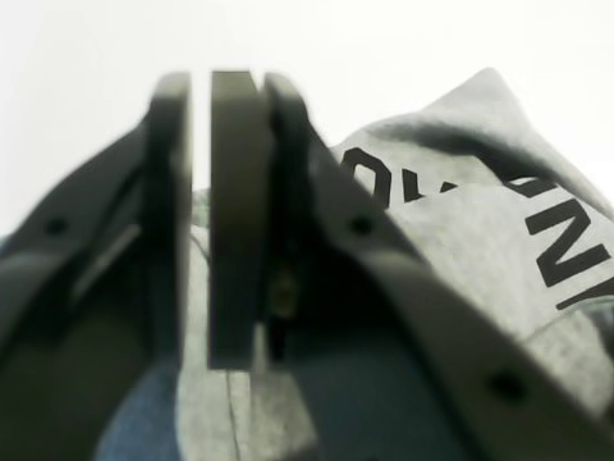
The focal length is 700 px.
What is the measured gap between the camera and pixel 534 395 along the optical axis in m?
0.068

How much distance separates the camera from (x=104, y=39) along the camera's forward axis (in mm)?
291

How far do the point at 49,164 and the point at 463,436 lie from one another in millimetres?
243

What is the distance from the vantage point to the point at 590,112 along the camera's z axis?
12.32 inches

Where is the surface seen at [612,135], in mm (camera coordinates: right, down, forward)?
(128, -41, 310)

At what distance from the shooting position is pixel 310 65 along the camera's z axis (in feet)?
0.989

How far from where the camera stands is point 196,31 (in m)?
0.299

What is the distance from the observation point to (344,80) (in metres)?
0.302

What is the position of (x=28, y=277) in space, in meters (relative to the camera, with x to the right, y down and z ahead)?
(-0.031, 0.005, 0.074)

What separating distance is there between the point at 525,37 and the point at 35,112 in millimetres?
219

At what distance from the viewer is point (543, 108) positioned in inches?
12.26

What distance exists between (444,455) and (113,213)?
0.047 metres

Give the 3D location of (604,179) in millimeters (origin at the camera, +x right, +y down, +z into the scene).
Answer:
(120, -22, 301)

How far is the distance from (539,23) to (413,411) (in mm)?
292

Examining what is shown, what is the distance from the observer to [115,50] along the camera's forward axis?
0.290 meters

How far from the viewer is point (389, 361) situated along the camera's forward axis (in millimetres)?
76

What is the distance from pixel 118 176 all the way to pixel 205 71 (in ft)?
0.694
